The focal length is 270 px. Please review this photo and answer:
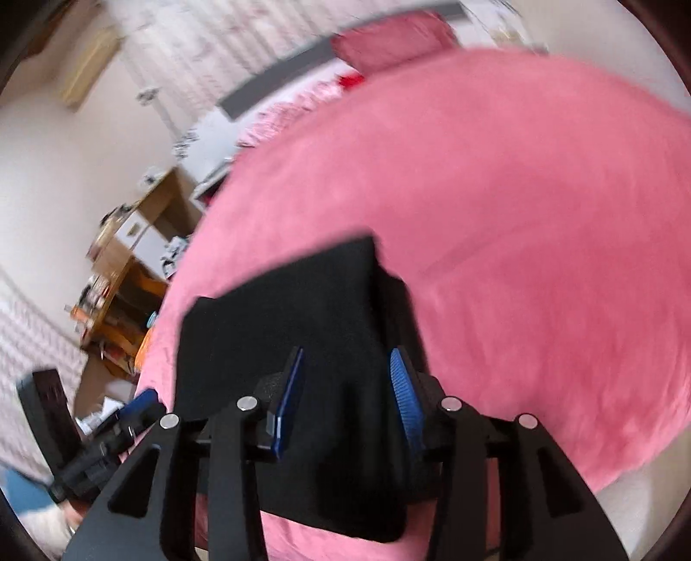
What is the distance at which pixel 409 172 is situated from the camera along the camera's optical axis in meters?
0.34

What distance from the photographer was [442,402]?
0.07m

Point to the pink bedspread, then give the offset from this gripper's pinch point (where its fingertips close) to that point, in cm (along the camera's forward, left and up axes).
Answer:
[518, 216], offset (8.5, -17.4, 10.7)

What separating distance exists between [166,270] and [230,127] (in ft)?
3.37

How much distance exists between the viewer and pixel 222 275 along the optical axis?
438 mm

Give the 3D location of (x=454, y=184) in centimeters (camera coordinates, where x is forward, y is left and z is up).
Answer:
(28.5, -13.6, 12.6)

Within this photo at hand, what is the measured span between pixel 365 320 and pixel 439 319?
6.1 centimetres

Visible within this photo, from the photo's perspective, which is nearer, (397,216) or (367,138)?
(397,216)

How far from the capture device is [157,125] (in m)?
1.35

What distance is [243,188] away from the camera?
0.73m

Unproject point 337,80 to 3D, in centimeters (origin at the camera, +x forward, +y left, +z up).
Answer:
(116.3, 3.2, 117.7)

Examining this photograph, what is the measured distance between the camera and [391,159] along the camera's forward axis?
39.4 centimetres

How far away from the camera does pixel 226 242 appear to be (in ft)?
1.71

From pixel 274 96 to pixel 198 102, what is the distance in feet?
1.86

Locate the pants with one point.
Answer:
[281,302]

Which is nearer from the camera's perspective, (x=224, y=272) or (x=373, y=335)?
(x=373, y=335)

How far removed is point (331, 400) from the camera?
173 millimetres

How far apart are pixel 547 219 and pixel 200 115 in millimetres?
2023

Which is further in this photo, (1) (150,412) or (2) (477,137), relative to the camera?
(2) (477,137)
